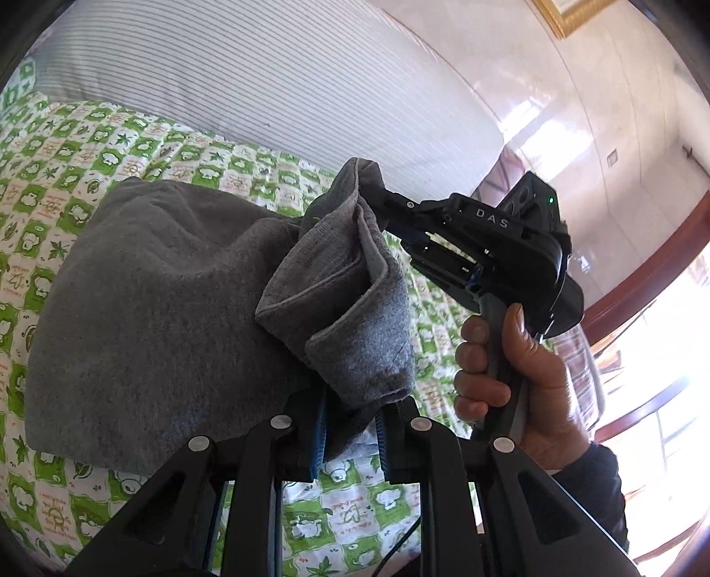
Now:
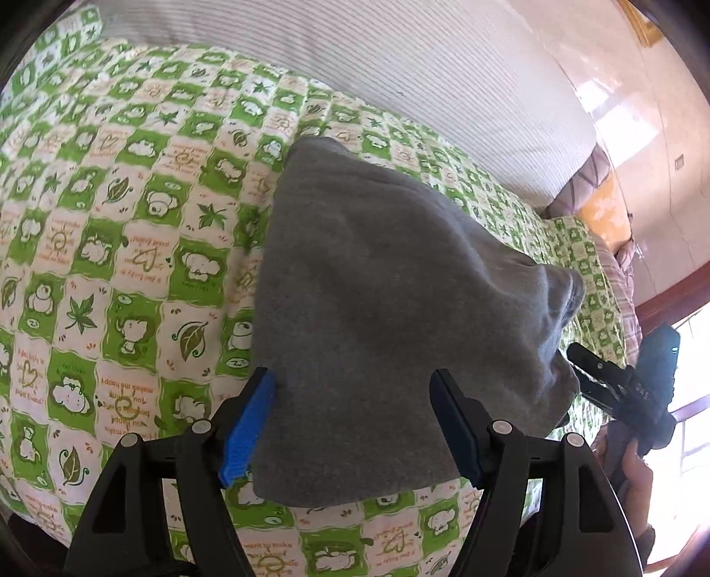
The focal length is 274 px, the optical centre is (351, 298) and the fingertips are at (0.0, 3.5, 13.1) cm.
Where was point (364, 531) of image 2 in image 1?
[110, 510]
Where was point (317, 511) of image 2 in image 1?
[79, 478]
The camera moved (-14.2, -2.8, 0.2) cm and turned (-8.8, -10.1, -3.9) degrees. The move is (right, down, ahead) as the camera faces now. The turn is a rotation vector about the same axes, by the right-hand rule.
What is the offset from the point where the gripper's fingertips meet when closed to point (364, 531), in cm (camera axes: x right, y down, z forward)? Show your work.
In image 1: (110, 510)
Lens distortion: too large to triangulate
Depth ≈ 11.3 cm
Right of the camera ≈ 0.7 cm
Down from the camera ≈ 13.1 cm
From the fingertips = (right, down, depth) - fingertips = (0.7, 13.1, 11.3) - (0.0, 3.5, 13.1) = (0.7, 9.6, -1.8) cm
Would closing now pinch that exact spot? no
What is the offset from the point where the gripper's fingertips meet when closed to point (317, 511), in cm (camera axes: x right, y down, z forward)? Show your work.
In image 1: (79, 478)
Lens distortion: too large to triangulate
Depth ≈ 11.4 cm
Right of the camera ≈ -1.9 cm
Down from the camera ≈ 11.5 cm
From the fingertips = (right, down, depth) - fingertips = (-1.9, 11.5, 11.4) - (0.0, 3.5, 13.1) = (-1.9, 8.0, -1.7) cm
Would closing now pinch that exact spot? no
